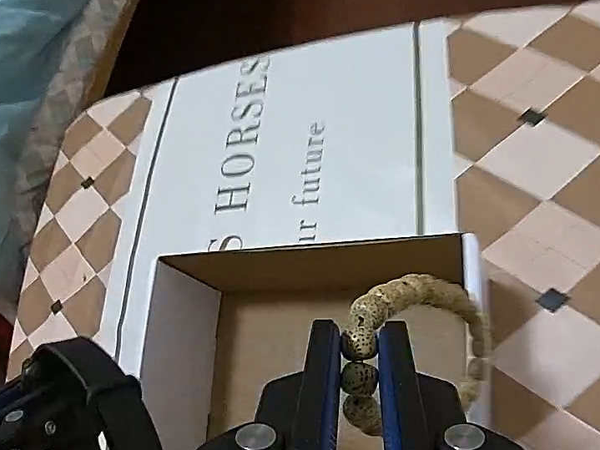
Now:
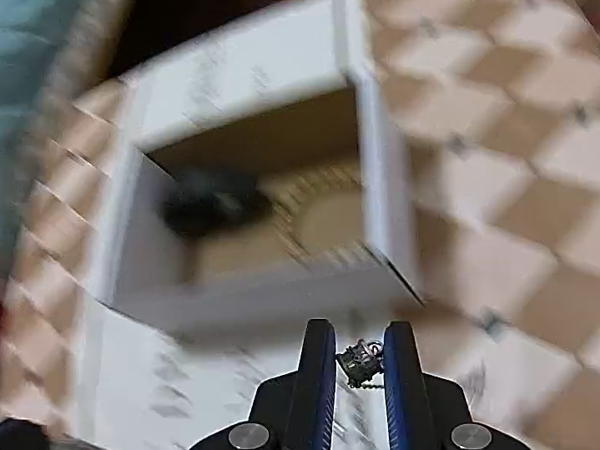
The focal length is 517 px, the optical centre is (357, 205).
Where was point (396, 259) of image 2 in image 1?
out of view
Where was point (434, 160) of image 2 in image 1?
[523, 312]
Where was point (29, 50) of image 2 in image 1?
[36, 30]
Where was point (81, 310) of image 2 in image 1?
hidden
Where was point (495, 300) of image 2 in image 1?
out of view
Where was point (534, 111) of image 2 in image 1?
out of view
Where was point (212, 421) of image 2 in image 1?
out of view
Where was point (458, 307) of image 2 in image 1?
out of view
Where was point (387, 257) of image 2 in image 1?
out of view
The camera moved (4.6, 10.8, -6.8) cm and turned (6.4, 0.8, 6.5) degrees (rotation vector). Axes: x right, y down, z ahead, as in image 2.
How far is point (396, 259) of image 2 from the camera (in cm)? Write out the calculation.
Match in image 1: out of view, so can't triangulate
Estimated depth ≈ 25.5 cm
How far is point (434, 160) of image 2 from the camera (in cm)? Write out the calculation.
Match in image 1: (523, 312)
Lens distortion: too large to triangulate
Estimated depth ≈ 33.3 cm
